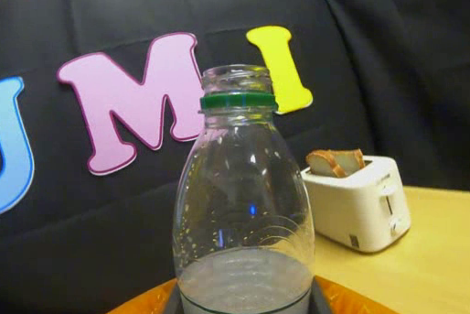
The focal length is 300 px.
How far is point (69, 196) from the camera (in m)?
0.530
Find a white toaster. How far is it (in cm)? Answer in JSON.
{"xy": [357, 201], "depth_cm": 46.5}
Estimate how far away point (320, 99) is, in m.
0.902
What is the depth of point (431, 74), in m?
0.819
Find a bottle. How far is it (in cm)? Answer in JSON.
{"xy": [244, 232], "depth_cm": 10.6}
